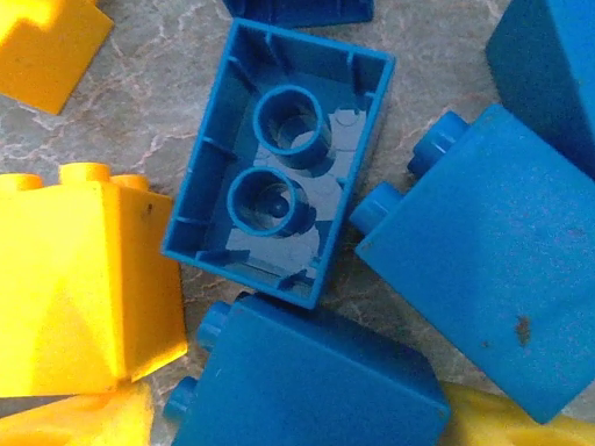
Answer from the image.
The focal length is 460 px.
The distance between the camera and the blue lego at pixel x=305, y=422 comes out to 72 millimeters.
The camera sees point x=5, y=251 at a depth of 83 millimeters.
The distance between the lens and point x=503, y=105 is 98 millimeters.
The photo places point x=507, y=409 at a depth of 77 millimeters.
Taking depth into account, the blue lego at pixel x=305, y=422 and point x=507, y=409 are 35 millimeters apart.
